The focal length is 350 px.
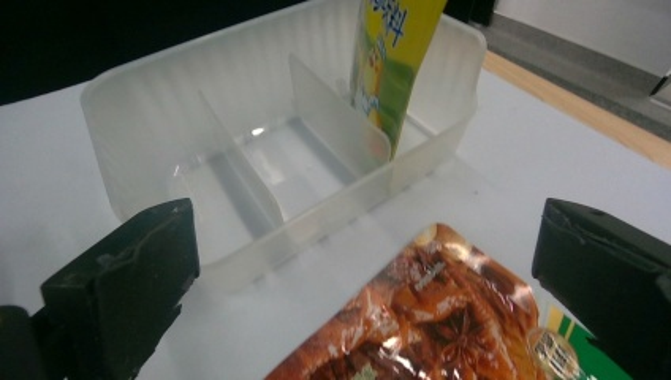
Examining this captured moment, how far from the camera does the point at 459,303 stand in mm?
194

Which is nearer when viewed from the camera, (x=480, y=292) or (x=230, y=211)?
(x=480, y=292)

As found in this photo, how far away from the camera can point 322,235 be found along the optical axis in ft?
0.76

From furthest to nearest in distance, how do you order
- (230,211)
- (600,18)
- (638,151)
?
(600,18)
(638,151)
(230,211)

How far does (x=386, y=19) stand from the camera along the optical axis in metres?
0.19

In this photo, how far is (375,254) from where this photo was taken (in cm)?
22.8

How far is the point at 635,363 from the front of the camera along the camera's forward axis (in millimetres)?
62

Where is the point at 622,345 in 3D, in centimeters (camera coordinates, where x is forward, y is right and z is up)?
(6.4, 5.4, -2.9)

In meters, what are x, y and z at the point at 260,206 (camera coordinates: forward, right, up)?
(0.258, -0.056, -0.013)

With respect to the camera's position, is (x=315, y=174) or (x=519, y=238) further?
(x=315, y=174)

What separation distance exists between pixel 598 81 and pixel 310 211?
1.67 metres

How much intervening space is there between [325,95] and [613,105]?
59.15 inches

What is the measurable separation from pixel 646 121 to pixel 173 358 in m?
1.63

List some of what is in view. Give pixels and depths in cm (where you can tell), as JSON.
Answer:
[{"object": "yellow spouted pouch", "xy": [391, 54], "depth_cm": 18.5}, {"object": "clear divided bin", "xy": [269, 170]}]

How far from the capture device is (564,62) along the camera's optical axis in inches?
58.39

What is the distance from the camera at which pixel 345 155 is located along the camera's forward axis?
273mm

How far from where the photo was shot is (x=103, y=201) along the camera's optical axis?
0.899 ft

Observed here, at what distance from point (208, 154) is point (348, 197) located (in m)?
0.15
